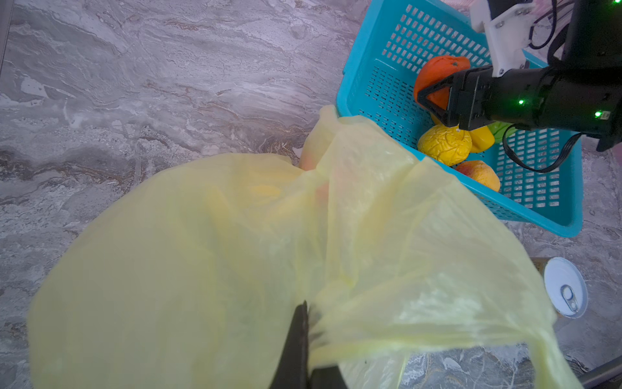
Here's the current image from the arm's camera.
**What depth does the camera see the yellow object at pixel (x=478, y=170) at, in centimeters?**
32.4 cm

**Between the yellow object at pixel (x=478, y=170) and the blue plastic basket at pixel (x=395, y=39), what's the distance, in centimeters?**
25.2 cm

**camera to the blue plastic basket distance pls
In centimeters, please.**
38.7 cm

